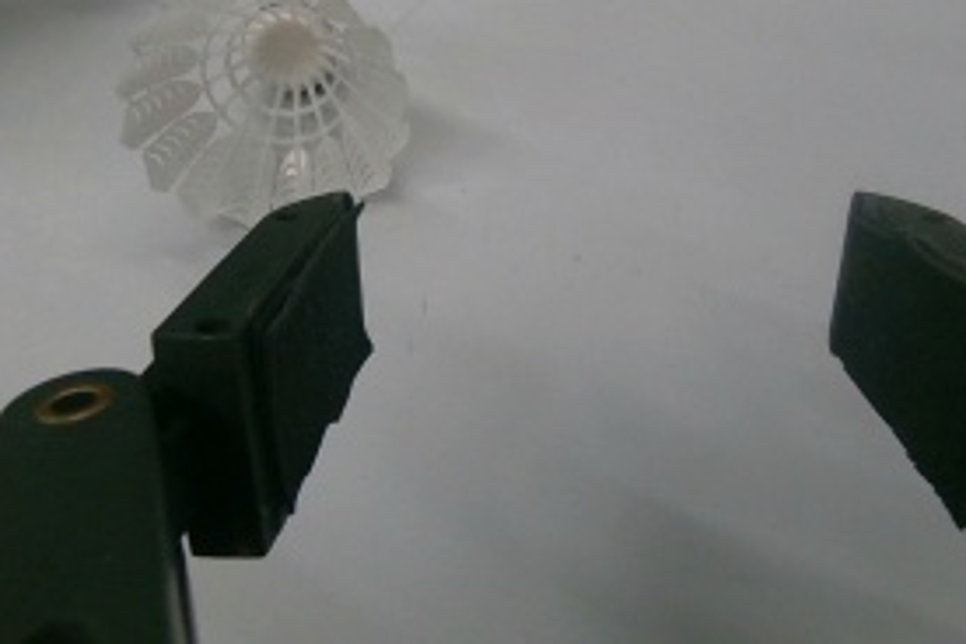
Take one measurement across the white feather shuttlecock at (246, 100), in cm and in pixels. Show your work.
Physical span ≈ 6.3 cm
Edges: (124, 128), (394, 68)
Span in pixels = sqrt((394 - 124)^2 + (128 - 68)^2) = 277 px
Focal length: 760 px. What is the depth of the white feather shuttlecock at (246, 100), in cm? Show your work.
Distance = focal length * physical span / span in pixels = 760 * 6.3 / 277 = 17.3 cm
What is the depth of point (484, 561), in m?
0.128
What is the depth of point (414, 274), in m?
0.174
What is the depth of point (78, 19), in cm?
28.7
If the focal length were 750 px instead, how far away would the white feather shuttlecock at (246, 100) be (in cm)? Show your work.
Distance = focal length * physical span / span in pixels = 750 * 6.3 / 277 = 17.1 cm
